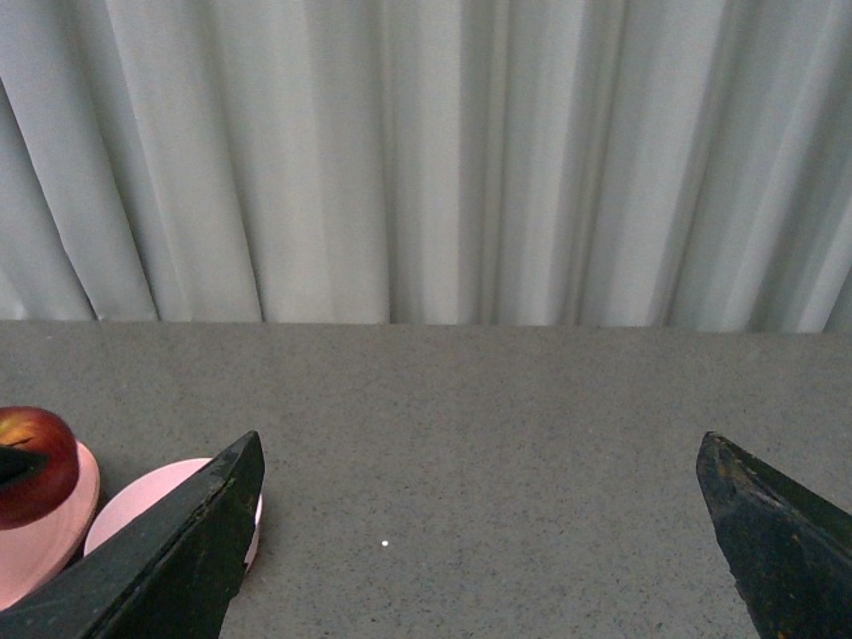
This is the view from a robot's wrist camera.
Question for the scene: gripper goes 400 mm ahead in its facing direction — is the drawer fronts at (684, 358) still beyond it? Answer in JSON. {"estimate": null}
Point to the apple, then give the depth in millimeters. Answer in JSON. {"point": [29, 467], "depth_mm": 303}
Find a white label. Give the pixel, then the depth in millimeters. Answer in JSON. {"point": null, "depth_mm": null}
